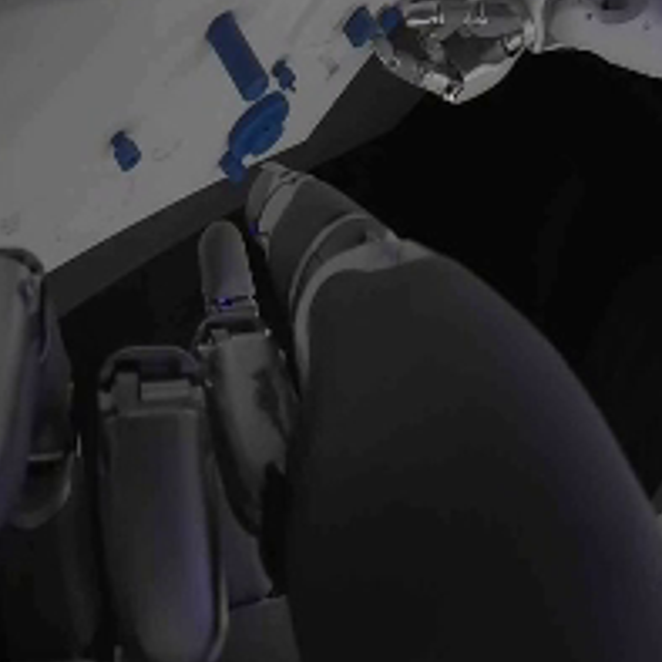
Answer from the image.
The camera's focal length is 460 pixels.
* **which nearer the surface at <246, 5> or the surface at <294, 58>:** the surface at <246, 5>
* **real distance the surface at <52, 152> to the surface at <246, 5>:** 11.5 cm
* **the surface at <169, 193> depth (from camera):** 36.4 cm
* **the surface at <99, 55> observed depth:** 16.3 cm
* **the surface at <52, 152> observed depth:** 18.6 cm
